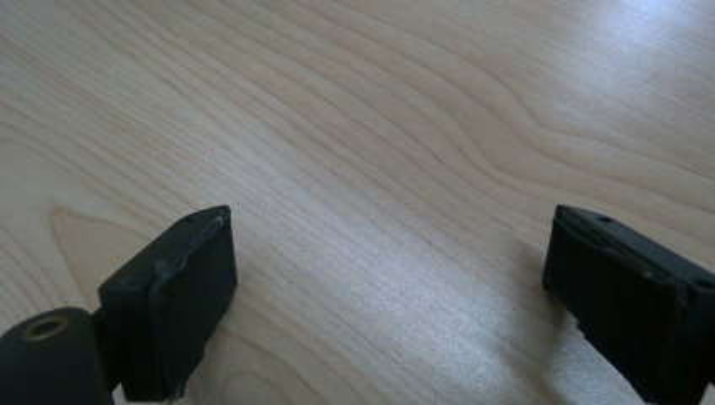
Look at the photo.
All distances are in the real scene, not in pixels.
- Judging from the image, how far is point [446, 41] from point [215, 142]?
- 10 cm
- which one closer to camera, point [215, 142] or point [400, 286]?
- Point [400, 286]
- Estimate the distance from the camera to point [454, 199].
- 11 cm
